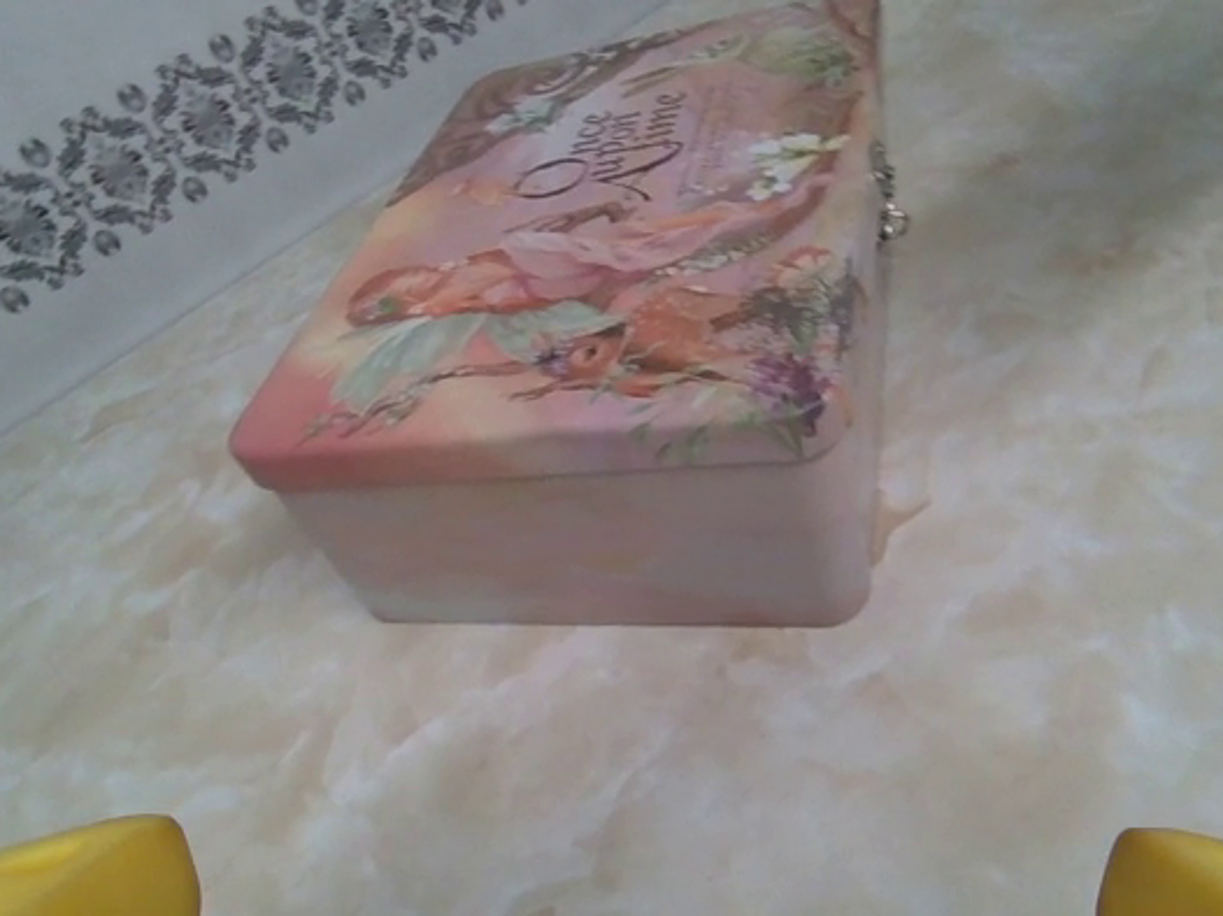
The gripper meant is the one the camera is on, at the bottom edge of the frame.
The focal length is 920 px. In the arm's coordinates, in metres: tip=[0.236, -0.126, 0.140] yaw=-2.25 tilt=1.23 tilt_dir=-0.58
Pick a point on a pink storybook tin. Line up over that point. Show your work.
Pink storybook tin: at (577, 396)
Spot straight below the gripper: below the picture
Error right in the picture: about -0.030 m
Error up in the picture: about 0.144 m
Picture right, in the arm's axes = (cos(yaw), sin(yaw)) = (cos(-2.25), sin(-2.25)) = (-0.628, -0.778)
Picture up, in the arm's axes = (-sin(yaw), cos(yaw)) = (0.778, -0.628)
Move = error right * picture right + error up * picture up = -0.030 * (-0.628, -0.778) + 0.144 * (0.778, -0.628) = (0.131, -0.067) m
Target = tip + move = (0.236, -0.126) + (0.131, -0.067) = (0.367, -0.193) m
Length of the move = sqrt(0.131^2 + (-0.067)^2) = 0.147 m
Lined up before moving (within 0.02 m)? 0.147 >= 0.02, so no
